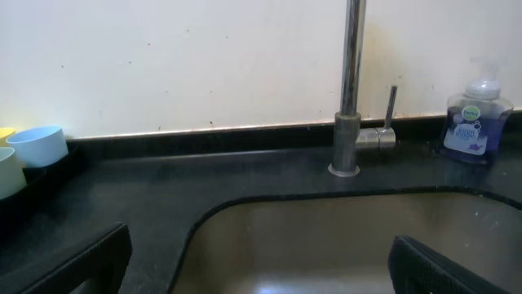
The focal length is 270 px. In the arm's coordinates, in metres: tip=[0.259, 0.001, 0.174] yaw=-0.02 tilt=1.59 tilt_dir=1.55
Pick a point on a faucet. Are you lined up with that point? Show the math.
Faucet: at (352, 139)
Where the gripper would land if lowered straight down: below the picture
Error right in the picture ~ 0.117 m
Error up in the picture ~ 0.279 m
Picture right, in the arm's axes = (cos(yaw), sin(yaw)) = (cos(-0.02), sin(-0.02)) = (1.000, -0.020)
Picture up, in the arm's axes = (-sin(yaw), cos(yaw)) = (0.020, 1.000)
Move = error right * picture right + error up * picture up = 0.117 * (1.000, -0.020) + 0.279 * (0.020, 1.000) = (0.123, 0.277) m
Goal = tip + move = (0.259, 0.001) + (0.123, 0.277) = (0.382, 0.278) m
Distance to move = sqrt(0.123**2 + 0.277**2) = 0.303 m
Lined up (within 0.02 m)? 0.303 >= 0.02, so no
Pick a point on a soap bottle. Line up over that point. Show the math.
Soap bottle: at (479, 110)
Where the gripper would land if lowered straight down: below the picture
Error right in the picture ~ 0.309 m
Error up in the picture ~ 0.307 m
Picture right, in the arm's axes = (cos(yaw), sin(yaw)) = (cos(-0.02), sin(-0.02)) = (1.000, -0.020)
Picture up, in the arm's axes = (-sin(yaw), cos(yaw)) = (0.020, 1.000)
Move = error right * picture right + error up * picture up = 0.309 * (1.000, -0.020) + 0.307 * (0.020, 1.000) = (0.315, 0.301) m
Goal = tip + move = (0.259, 0.001) + (0.315, 0.301) = (0.574, 0.302) m
Distance to move = sqrt(0.315**2 + 0.301**2) = 0.436 m
Lined up already (within 0.02 m)? 0.436 >= 0.02, so no
